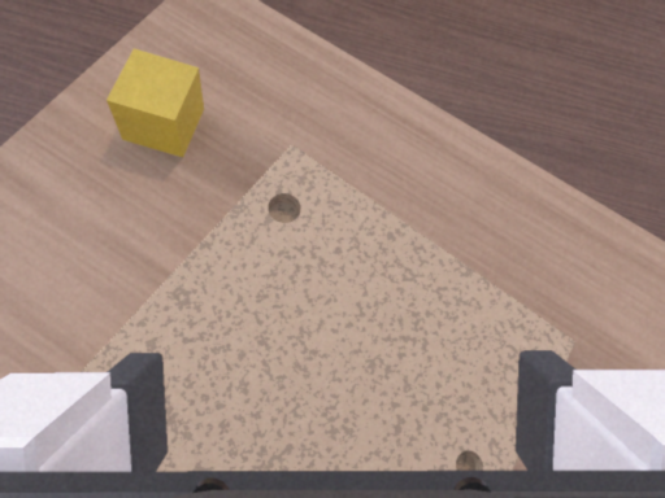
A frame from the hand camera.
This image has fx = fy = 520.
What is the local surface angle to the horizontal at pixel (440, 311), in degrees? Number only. 0
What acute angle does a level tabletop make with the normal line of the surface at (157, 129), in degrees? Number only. 0
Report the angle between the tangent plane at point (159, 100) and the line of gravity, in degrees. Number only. 90
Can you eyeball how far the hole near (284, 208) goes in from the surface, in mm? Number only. 8
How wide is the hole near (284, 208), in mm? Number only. 13
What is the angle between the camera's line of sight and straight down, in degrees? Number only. 23
